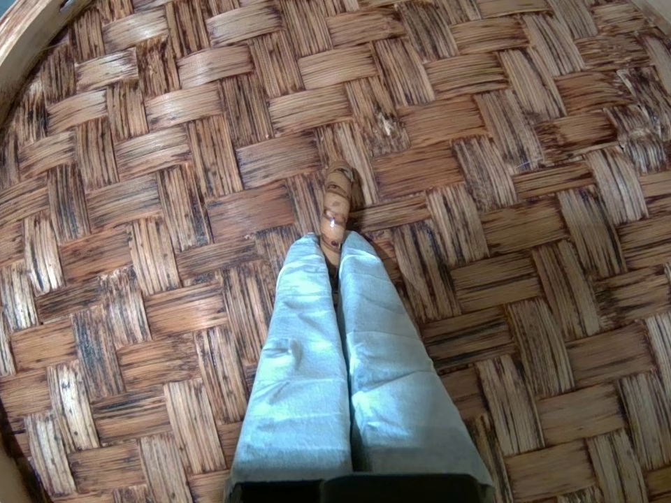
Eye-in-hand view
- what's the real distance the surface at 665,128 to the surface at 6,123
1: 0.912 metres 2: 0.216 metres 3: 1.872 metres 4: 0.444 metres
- 2
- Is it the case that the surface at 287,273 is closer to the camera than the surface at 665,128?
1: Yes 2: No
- 1
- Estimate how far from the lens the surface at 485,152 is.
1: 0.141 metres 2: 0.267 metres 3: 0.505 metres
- 1
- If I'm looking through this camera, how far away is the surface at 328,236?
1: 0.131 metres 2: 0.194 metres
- 1
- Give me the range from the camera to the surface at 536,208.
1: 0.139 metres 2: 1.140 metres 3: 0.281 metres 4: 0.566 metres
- 1
